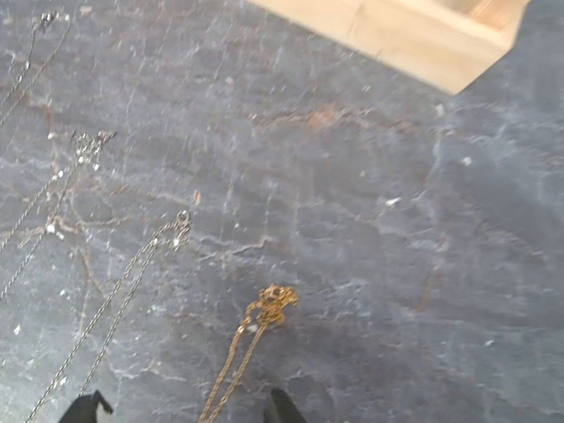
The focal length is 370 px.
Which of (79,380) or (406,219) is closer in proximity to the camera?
(79,380)

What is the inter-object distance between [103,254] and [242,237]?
0.07 m

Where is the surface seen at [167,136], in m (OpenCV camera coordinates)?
(-0.063, -0.039, 0.198)

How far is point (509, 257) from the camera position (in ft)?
0.74

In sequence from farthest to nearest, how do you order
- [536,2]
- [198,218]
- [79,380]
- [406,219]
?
[536,2], [406,219], [198,218], [79,380]

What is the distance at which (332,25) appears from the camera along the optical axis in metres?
0.23

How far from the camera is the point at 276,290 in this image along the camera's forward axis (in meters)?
0.19

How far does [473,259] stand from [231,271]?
4.80 inches

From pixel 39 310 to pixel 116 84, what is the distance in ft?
0.40

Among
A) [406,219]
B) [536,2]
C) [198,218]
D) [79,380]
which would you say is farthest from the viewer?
[536,2]

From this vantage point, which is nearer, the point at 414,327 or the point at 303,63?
the point at 414,327

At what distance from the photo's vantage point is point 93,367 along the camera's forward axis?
6.19 inches

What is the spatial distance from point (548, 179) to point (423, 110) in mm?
71

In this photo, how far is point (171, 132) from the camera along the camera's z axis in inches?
7.82

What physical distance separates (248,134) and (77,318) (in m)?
0.13

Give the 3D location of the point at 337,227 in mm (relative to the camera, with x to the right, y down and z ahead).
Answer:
(26, 8, 207)

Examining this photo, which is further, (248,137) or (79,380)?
(248,137)

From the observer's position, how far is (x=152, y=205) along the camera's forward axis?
185mm

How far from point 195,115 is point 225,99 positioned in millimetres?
20

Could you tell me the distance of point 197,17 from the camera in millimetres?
223

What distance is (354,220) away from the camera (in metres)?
0.21

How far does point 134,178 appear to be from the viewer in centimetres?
18.6

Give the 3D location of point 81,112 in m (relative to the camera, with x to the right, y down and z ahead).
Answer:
(-0.111, -0.052, 0.189)
